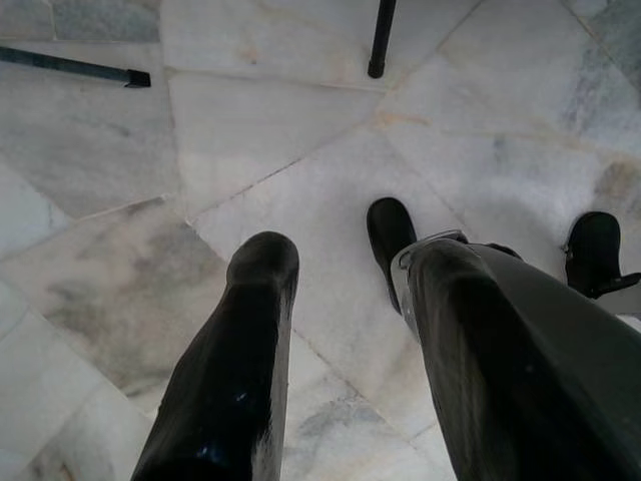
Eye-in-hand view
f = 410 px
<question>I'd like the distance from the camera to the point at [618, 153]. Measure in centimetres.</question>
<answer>61.7 cm</answer>
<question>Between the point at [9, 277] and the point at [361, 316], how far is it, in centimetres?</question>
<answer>60.5 cm</answer>
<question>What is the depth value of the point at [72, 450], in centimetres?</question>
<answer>73.9 cm</answer>
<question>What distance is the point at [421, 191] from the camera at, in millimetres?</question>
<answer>640 mm</answer>
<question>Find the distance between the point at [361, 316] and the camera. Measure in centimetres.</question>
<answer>66.7 cm</answer>
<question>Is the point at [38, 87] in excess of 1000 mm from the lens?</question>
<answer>no</answer>
